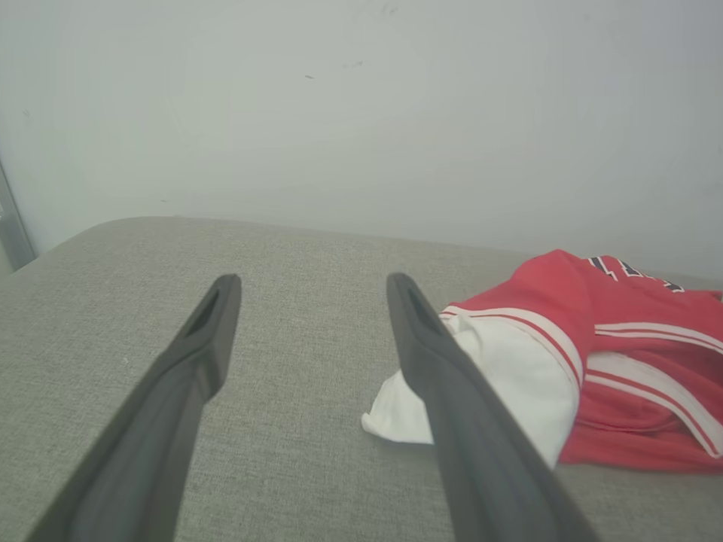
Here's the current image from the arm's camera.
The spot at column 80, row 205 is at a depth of 67.3 cm.
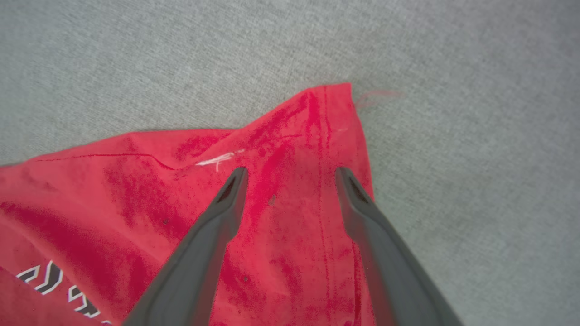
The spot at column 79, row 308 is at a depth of 15.4 cm.
